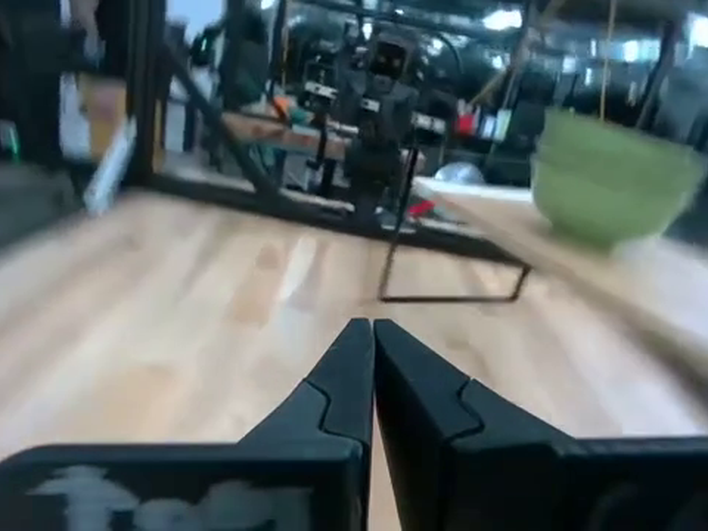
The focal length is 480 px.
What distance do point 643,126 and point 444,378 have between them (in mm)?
5054

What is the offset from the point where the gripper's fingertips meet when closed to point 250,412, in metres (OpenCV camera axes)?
(-0.081, 0.086, 0.231)

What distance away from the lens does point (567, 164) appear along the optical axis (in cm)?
34.5

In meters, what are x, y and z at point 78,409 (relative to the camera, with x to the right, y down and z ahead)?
(-0.181, 0.095, 0.308)

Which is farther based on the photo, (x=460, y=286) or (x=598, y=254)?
(x=460, y=286)

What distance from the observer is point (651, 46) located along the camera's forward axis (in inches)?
161.02

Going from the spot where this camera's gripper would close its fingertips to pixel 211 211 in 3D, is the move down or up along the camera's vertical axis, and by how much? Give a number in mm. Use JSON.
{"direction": "up", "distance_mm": 102}

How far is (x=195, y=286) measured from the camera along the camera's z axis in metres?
0.499

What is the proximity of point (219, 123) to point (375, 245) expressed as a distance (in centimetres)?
30.3

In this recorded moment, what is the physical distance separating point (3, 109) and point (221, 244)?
46.1 centimetres

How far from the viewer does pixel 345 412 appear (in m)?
0.065

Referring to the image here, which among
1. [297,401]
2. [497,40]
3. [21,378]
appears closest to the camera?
[297,401]

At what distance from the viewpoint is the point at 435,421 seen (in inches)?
2.59

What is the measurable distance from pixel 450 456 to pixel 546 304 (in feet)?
2.081

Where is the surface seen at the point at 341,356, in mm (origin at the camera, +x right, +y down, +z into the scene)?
(-2, 16, 85)

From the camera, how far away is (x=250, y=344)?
1.383 feet

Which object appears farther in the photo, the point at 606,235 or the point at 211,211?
the point at 211,211

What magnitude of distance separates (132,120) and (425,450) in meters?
0.767

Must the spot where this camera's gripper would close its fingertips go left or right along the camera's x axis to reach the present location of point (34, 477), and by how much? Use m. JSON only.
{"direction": "left", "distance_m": 0.029}

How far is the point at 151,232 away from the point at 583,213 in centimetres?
50.2

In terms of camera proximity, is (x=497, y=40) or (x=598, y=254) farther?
(x=497, y=40)

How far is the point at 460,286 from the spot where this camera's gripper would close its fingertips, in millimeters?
554

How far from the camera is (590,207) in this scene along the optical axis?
34.7cm

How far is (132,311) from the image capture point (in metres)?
0.431

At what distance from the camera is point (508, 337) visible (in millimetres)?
536

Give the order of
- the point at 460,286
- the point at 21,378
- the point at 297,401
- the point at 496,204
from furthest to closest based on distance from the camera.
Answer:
the point at 460,286, the point at 496,204, the point at 21,378, the point at 297,401

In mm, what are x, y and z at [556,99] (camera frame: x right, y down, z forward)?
(1781, -1461, 4274)
